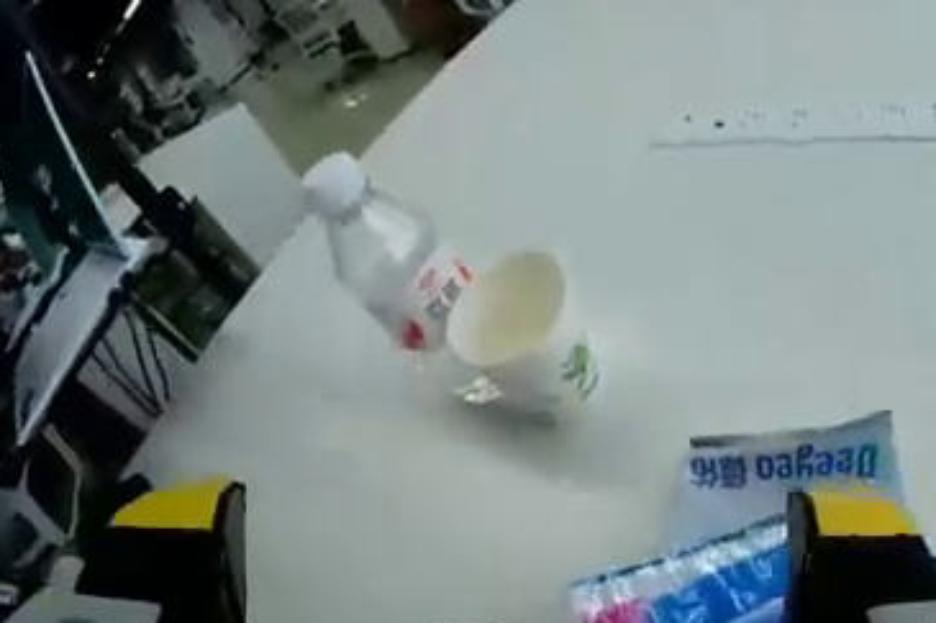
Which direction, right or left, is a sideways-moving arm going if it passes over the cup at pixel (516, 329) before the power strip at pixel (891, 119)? right
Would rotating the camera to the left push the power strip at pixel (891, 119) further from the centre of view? yes
